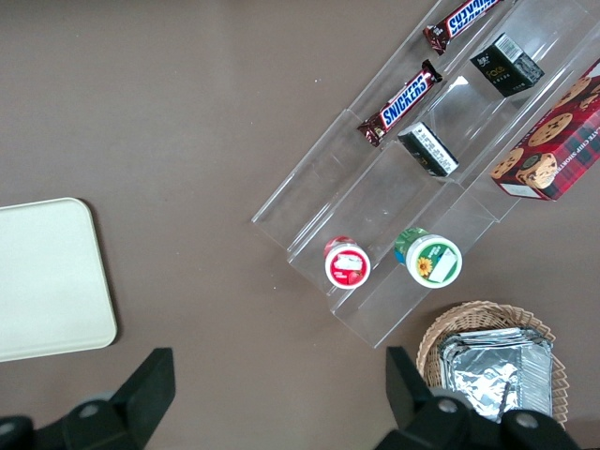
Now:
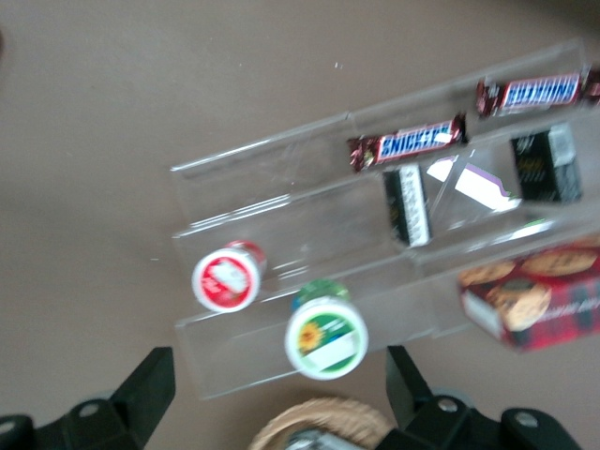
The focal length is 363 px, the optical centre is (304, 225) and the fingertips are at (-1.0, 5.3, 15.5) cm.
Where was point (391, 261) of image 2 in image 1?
[441, 192]
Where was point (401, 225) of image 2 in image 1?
[433, 165]
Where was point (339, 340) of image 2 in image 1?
[443, 257]
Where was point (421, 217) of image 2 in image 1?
[443, 153]
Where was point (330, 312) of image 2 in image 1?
[427, 245]
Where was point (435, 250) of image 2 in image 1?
[466, 167]
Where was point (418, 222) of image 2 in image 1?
[444, 157]
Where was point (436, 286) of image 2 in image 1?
[478, 188]
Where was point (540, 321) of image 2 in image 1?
[558, 172]
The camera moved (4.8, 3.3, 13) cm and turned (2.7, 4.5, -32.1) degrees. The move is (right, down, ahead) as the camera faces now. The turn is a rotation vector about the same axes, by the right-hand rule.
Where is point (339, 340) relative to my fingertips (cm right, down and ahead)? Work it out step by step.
Same point in image 1: (443, 257)
Lens distortion: small
With the camera's turn undone = (443, 257) rotated by (-2.7, -4.5, 32.1) degrees = (372, 333)
Parallax in x = 372 − 339 = 33 px
Pixels from centre = 372 − 304 = 68 px
Depth = (focal length × move right − pixels from centre × move ahead) ÷ parallax = (363 × 4.8 − 68 × 13) ÷ 33 = (1742.4 − 884) ÷ 33 = 858.4 ÷ 33 = 26.0 cm
Right of the camera = (x − centre x) × depth ÷ focal length = (339 − 304) × 26.0 ÷ 363 = 2.5 cm
Down from the camera = (y − centre y) × depth ÷ focal length = (340 − 225) × 26.0 ÷ 363 = 8.2 cm
From the fingertips = (right, down, depth) − fingertips = (2.5, 8.2, 26.0) − (-1.0, 5.3, 15.5) = (3.5, 2.9, 10.5) cm
Is that point where the fingertips would close? no
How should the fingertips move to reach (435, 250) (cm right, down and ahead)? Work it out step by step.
Same point in image 1: (466, 167)
Lens distortion: small
With the camera's turn undone = (466, 167) rotated by (-2.7, -4.5, 32.1) degrees = (435, 269)
Parallax in y = 269 − 250 = 19 px
Pixels from centre = 269 − 225 = 44 px
Depth = (focal length × move down − pixels from centre × move ahead) ÷ parallax = (363 × 3.3 − 44 × 13) ÷ 19 = (1197.9 − 572) ÷ 19 = 625.9 ÷ 19 = 32.9 cm
Right of the camera = (x − centre x) × depth ÷ focal length = (435 − 304) × 32.9 ÷ 363 = 11.9 cm
Down from the camera = (y − centre y) × depth ÷ focal length = (250 − 225) × 32.9 ÷ 363 = 2.3 cm
From the fingertips = (right, down, depth) − fingertips = (11.9, 2.3, 32.9) − (-1.0, 5.3, 15.5) = (12.9, -3.0, 17.4) cm
Is that point where the fingertips would close? no
